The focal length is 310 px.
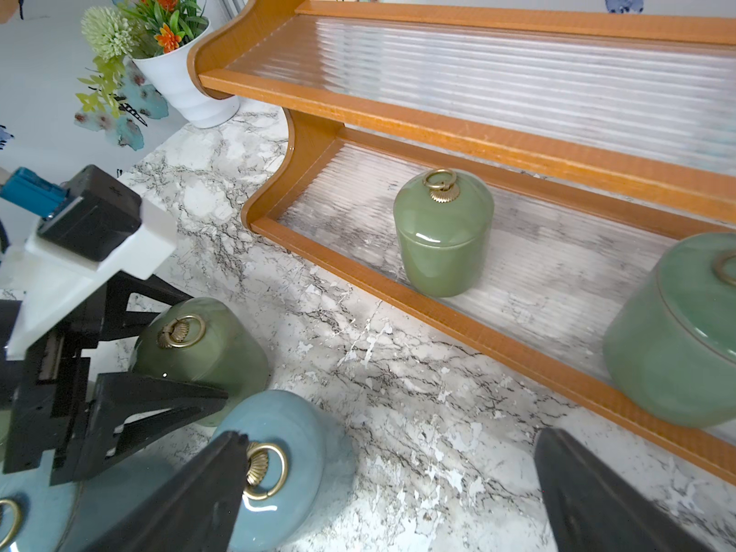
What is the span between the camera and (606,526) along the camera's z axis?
66 millimetres

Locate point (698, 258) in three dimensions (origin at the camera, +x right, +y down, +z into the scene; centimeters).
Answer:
(17.2, -0.8, 15.1)

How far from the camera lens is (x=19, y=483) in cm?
18.9

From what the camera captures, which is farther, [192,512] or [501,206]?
[501,206]

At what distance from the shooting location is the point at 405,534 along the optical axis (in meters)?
0.208

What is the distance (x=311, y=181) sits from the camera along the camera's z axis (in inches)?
16.34

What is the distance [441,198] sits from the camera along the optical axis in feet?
0.709

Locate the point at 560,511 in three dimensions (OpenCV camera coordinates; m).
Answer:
(0.053, 0.060, 0.082)

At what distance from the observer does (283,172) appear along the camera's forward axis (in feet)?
1.231

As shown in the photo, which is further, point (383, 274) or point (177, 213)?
point (177, 213)

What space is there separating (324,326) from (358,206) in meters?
0.146

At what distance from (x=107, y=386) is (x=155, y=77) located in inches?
18.92

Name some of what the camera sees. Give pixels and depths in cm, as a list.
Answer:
- green tea canister (203,353): 21.8 cm

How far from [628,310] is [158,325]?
323mm

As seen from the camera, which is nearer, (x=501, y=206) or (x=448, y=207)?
(x=448, y=207)

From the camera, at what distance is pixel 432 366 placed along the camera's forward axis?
0.260 metres

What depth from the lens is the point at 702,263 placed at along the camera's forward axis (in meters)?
0.148

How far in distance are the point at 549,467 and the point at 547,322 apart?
19.5 cm
